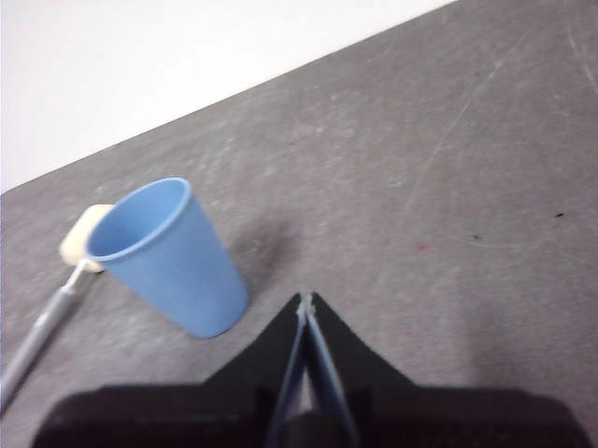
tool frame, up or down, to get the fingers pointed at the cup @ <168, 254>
Move the gripper down.
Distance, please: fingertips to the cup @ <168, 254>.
16.0 centimeters away.
